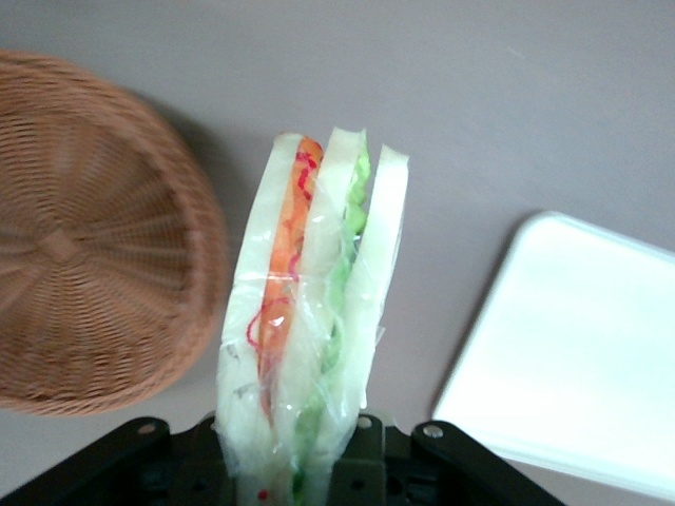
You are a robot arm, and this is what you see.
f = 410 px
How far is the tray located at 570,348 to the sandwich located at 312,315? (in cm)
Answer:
approximately 41.5 cm
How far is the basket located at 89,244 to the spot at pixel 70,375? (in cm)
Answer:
approximately 12.6 cm
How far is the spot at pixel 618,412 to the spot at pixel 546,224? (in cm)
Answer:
approximately 24.3 cm
